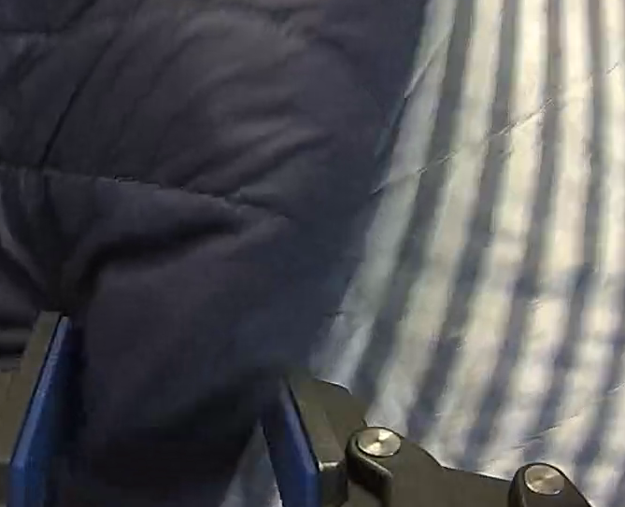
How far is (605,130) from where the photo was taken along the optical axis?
0.666 ft

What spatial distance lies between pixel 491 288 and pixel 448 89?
0.248ft

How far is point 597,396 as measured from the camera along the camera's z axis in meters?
0.173

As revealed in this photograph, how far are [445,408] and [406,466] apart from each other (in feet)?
0.347

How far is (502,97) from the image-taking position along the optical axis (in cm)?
20.8

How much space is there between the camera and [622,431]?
6.68 inches

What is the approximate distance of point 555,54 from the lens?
0.701 ft

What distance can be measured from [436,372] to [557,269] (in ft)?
0.178

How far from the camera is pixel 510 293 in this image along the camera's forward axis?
0.614 feet

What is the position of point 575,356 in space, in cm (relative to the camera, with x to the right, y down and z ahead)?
(8.9, 3.6, 17.8)

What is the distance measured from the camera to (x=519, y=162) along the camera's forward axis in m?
0.199

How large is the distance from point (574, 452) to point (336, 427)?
0.122 meters

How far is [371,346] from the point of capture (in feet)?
0.606

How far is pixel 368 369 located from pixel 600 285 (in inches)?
3.38

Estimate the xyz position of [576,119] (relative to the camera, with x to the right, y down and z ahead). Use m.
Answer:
(0.105, -0.047, 0.204)

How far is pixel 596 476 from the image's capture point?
0.542ft

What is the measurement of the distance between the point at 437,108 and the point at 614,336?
0.104 meters

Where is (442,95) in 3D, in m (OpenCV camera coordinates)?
(0.051, -0.057, 0.209)
